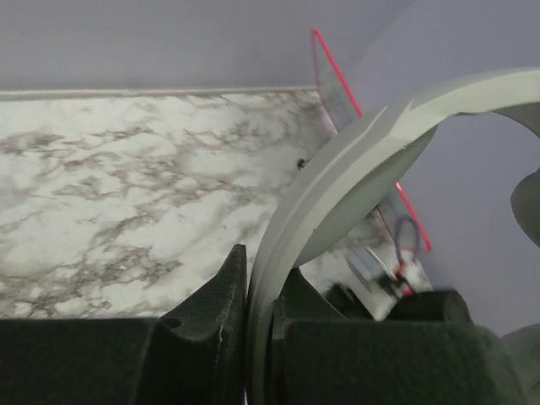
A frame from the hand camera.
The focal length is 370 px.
**Is the gap between the camera and the point at <476, 191> smaller than 1 metre?**
Yes

**Range to the point at <24, 289>? Give it in meters.**
0.491 metres, roughly.

**What depth would a depth sensor at the camera report for the point at <132, 198>? Give it in meters.**
Its depth is about 0.610 metres.

